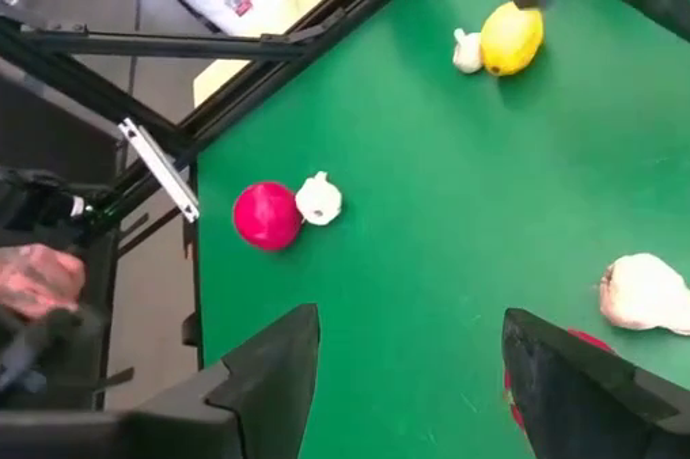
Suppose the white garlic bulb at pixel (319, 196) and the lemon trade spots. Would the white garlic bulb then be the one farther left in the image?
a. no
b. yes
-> a.
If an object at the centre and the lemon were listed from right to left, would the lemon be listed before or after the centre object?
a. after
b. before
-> b.
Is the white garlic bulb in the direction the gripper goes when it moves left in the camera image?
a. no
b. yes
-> b.
